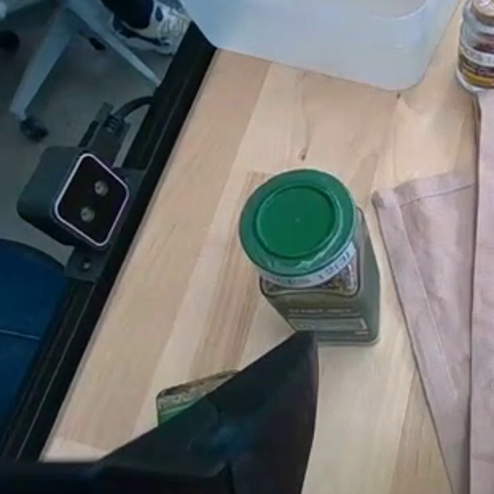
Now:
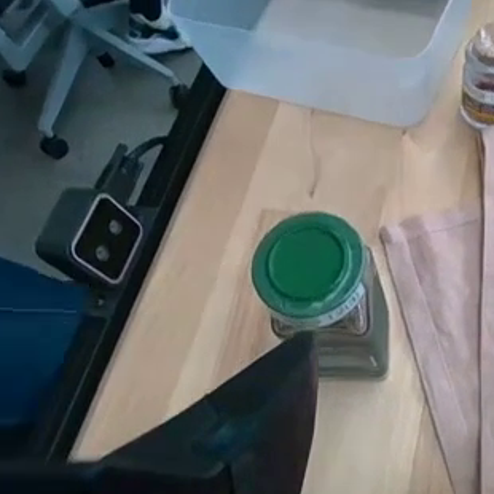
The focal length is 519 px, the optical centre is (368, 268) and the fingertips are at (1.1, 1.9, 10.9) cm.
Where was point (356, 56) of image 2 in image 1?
[350, 14]
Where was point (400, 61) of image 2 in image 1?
[395, 20]
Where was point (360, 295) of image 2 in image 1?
[351, 255]
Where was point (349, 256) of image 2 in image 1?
[340, 215]
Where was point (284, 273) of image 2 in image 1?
[272, 230]
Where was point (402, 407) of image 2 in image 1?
[392, 371]
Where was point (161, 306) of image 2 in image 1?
[148, 273]
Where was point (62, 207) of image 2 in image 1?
[44, 167]
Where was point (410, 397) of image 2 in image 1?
[400, 361]
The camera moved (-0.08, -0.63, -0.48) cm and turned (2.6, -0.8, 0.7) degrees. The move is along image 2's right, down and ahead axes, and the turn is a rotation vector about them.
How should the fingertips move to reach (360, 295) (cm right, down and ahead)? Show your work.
Same point in image 1: (351, 255)
Lens distortion: small
Corrected for the turn = (351, 255) rotated by (-2.6, 0.8, -0.7) degrees = (358, 279)
Disparity in y = 279 − 295 = -16 px
Pixels from centre = 279 − 268 = 11 px
Depth = (focal length × move down − pixels from centre × move ahead) ÷ disparity = (519 × (-0.63) − 11 × (-0.48)) ÷ (-16) = (-326.97 − (-5.28)) ÷ (-16) = -321.69 ÷ (-16) = 20.1 cm
Right of the camera = (x − centre x) × depth ÷ focal length = (360 − 368) × 20.1 ÷ 519 = -0.3 cm
Down from the camera = (y − centre y) × depth ÷ focal length = (295 − 268) × 20.1 ÷ 519 = 1.0 cm
Offset = (right, down, depth) − fingertips = (-0.3, 1.0, 20.1) − (1.1, 1.9, 10.9) = (-1.4, -0.9, 9.2) cm
Between the fingers? no
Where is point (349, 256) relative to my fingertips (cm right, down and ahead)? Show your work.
Same point in image 1: (340, 215)
Lens distortion: small
Corrected for the turn = (340, 215) rotated by (-2.6, 0.8, -0.7) degrees = (347, 239)
Disparity in y = 239 − 256 = -17 px
Pixels from centre = 239 − 268 = -29 px
Depth = (focal length × move down − pixels from centre × move ahead) ÷ disparity = (519 × (-0.63) − (-29) × (-0.48)) ÷ (-17) = (-326.97 − 13.92) ÷ (-17) = -340.89 ÷ (-17) = 20.1 cm
Right of the camera = (x − centre x) × depth ÷ focal length = (349 − 368) × 20.1 ÷ 519 = -0.7 cm
Down from the camera = (y − centre y) × depth ÷ focal length = (256 − 268) × 20.1 ÷ 519 = -0.5 cm
Offset = (right, down, depth) − fingertips = (-0.7, -0.5, 20.1) − (1.1, 1.9, 10.9) = (-1.8, -2.4, 9.2) cm
Between the fingers? no
